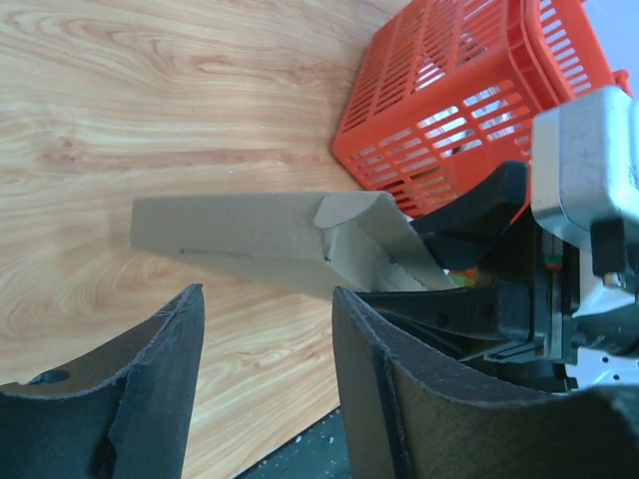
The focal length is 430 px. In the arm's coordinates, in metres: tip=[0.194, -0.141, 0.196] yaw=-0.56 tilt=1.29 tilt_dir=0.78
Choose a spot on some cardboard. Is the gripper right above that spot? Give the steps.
Cardboard: pixel (306, 241)
Going straight down, the gripper lands at: (87, 336)
Error right in the picture ≈ 0.039 m
Error up in the picture ≈ 0.032 m
Picture right, in the arm's axes = (cos(yaw), sin(yaw)) = (cos(-0.56), sin(-0.56)) = (0.847, -0.531)
Picture up, in the arm's axes = (-sin(yaw), cos(yaw)) = (0.531, 0.847)
Move = error right * picture right + error up * picture up = 0.039 * (0.847, -0.531) + 0.032 * (0.531, 0.847) = (0.050, 0.006) m
Target = tip + move = (0.194, -0.141) + (0.050, 0.006) = (0.244, -0.135) m
Length of the move = sqrt(0.050^2 + 0.006^2) = 0.050 m
Lined up (within 0.02 m)? 0.050 >= 0.02, so no
